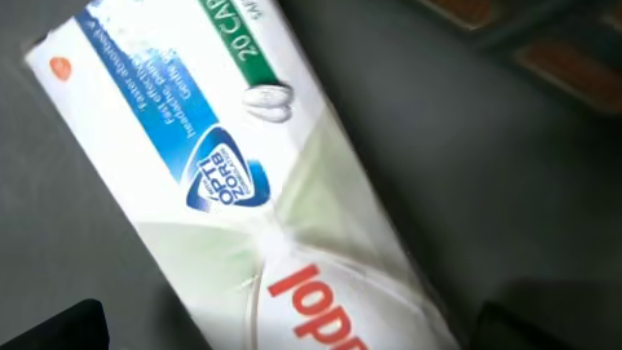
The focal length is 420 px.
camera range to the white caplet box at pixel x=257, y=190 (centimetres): 8.2
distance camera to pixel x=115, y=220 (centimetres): 10.8
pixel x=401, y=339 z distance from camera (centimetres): 8.7
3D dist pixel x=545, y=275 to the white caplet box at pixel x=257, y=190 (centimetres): 7.6
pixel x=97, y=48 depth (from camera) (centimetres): 7.9
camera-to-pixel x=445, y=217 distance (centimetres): 10.3
